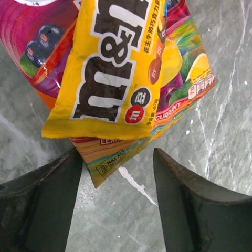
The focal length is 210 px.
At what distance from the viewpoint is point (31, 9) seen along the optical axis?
9.0 centimetres

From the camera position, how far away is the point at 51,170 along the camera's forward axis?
0.100 metres

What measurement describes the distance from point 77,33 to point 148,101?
51mm

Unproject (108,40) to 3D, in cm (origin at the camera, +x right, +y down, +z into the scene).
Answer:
(-0.8, -3.8, 9.1)

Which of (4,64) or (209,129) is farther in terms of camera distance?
(209,129)

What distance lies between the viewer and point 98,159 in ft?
0.415

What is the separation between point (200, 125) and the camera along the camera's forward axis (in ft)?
0.663

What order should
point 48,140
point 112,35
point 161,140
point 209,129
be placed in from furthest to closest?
point 209,129
point 161,140
point 48,140
point 112,35

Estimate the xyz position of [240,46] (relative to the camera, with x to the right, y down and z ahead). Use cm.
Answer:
(11.8, -8.2, 21.1)

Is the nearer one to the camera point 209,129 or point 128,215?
point 128,215

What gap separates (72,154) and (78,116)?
0.156ft

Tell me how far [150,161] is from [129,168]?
0.084 metres

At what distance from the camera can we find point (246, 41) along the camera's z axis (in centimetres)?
21.4

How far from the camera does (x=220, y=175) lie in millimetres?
225

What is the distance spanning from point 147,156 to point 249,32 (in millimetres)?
170

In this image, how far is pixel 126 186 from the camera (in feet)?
0.257

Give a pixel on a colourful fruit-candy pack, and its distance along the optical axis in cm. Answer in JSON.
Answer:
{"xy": [186, 74], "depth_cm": 14.1}

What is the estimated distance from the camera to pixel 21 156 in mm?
137
